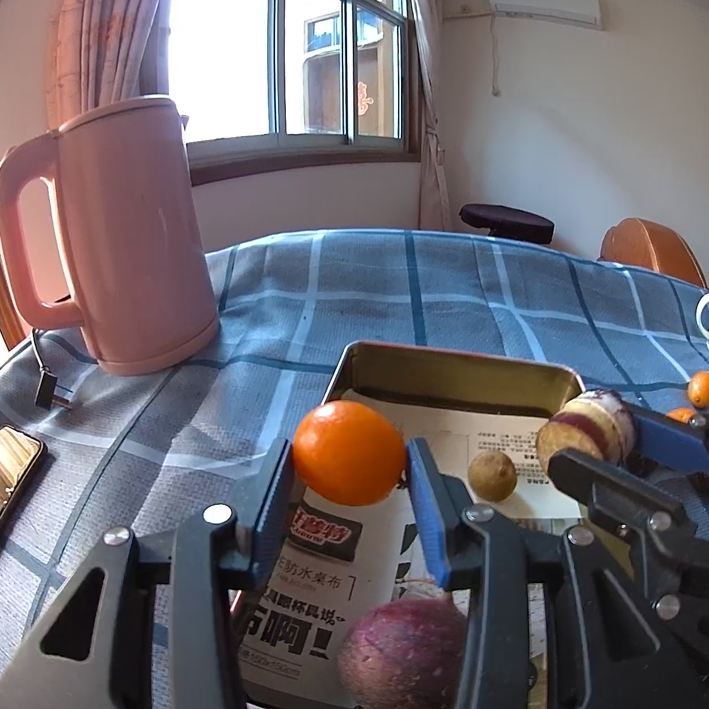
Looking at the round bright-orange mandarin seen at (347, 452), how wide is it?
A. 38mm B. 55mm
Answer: A. 38mm
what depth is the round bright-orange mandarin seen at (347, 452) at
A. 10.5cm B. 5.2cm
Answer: A. 10.5cm
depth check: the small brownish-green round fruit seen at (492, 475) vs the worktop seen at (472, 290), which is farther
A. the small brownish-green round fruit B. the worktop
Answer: B. the worktop
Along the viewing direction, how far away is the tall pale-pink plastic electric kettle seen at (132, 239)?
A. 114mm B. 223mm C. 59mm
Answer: B. 223mm
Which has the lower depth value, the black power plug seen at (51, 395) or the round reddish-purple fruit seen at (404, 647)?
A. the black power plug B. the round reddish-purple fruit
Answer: B. the round reddish-purple fruit
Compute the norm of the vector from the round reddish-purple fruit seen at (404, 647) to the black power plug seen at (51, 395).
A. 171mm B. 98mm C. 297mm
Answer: C. 297mm
